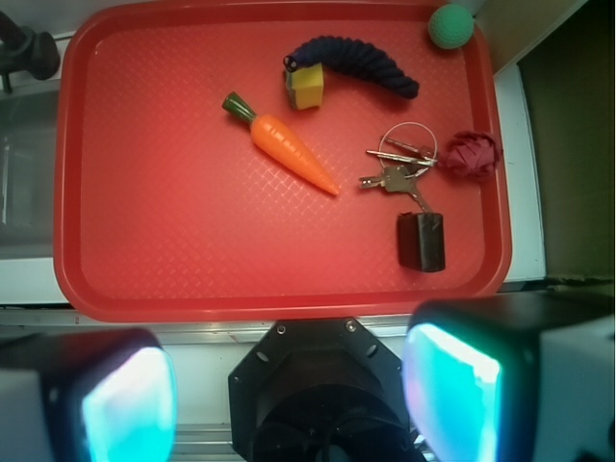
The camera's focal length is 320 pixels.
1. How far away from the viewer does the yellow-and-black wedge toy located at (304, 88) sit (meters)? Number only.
0.270
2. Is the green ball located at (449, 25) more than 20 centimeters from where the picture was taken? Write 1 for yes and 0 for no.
1
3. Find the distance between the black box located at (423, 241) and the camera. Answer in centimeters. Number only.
23.9
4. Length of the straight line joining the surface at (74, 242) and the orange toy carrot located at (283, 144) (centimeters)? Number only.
20.5
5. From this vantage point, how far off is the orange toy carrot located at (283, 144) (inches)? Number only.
10.7
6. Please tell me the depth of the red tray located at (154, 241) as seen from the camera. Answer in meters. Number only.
0.281
